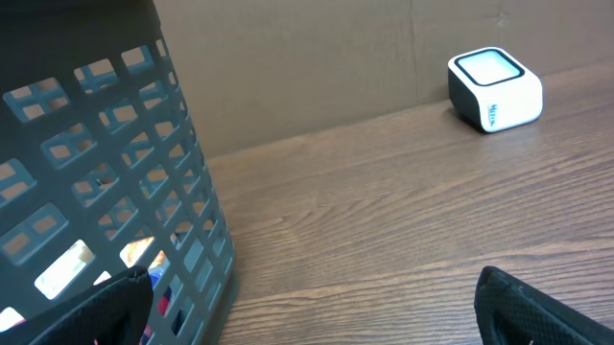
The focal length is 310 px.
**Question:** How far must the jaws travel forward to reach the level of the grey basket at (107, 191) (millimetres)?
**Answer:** Approximately 61 mm

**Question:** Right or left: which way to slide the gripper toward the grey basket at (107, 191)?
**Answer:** Left

